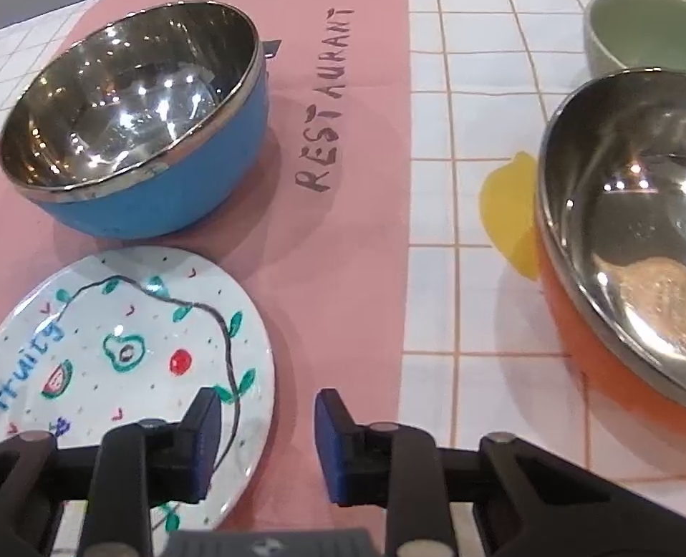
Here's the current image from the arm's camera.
viewer distance to the point at (334,517)	173 mm.
range to the point at (644,434)	170 mm.
the point at (308,99) depth (from camera)	287 mm.
camera-to-point at (331,249) distance	232 mm.
the point at (71,210) distance to camera	199 mm.
